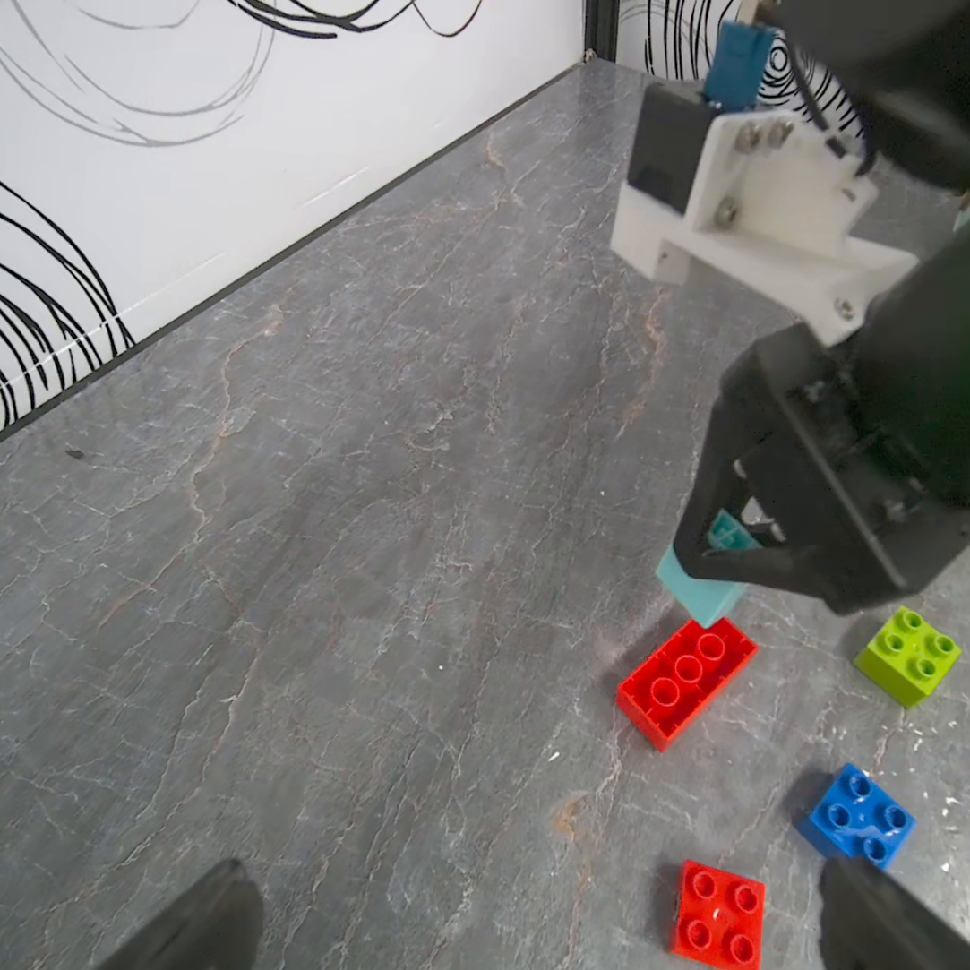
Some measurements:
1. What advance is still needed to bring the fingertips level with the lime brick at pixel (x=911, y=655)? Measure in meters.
It's 0.170 meters.
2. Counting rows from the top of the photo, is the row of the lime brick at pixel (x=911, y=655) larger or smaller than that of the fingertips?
The row number is smaller for the lime brick at pixel (x=911, y=655).
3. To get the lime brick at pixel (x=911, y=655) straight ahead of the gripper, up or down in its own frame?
In the gripper's frame, pointing straight at the lime brick at pixel (x=911, y=655) requires the gripper to move down.
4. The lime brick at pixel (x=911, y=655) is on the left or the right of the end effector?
It's right for the lime brick at pixel (x=911, y=655).
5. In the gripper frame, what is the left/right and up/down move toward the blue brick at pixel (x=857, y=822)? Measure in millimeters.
It's 132 millimeters right and 122 millimeters down in the gripper's frame.
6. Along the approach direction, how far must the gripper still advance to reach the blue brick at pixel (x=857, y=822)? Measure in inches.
4.4 inches.
